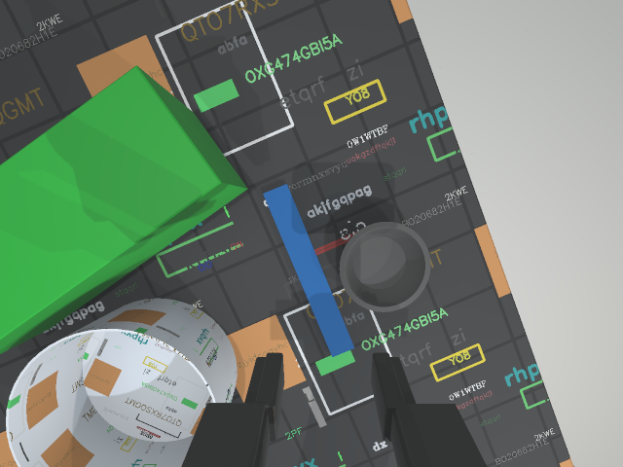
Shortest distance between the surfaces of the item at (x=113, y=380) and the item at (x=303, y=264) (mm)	65
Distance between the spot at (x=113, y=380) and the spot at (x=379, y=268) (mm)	210
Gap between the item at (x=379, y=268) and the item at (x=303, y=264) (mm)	13
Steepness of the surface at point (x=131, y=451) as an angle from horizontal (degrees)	88
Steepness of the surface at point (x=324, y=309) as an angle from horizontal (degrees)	0
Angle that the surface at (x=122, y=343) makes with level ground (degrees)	0
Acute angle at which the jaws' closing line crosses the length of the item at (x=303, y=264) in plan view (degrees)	68
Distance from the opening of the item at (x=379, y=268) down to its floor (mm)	14
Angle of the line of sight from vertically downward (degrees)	7
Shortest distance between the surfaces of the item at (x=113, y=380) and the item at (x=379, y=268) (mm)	92
